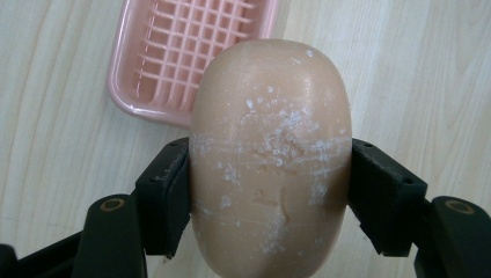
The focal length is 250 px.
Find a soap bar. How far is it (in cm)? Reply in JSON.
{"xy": [270, 139], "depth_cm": 7.2}
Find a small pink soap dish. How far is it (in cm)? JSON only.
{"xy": [174, 31], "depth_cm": 16.5}
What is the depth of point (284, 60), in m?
0.075
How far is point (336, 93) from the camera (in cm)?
7.8
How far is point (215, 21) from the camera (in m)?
0.167
